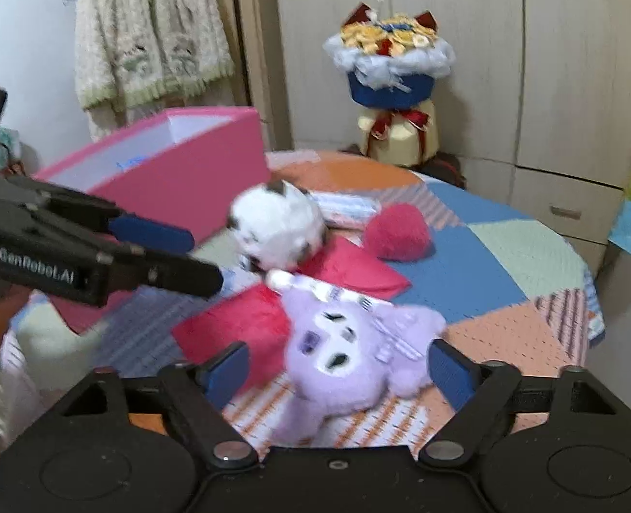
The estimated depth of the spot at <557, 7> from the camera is 56.7 centimeters.
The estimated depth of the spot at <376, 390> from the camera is 18.9 centimeters.
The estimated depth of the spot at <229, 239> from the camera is 37.3 centimeters.
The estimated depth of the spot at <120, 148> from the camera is 44.1 centimeters.
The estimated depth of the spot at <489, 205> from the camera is 40.2 centimeters.
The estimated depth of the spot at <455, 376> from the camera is 10.5 centimeters.
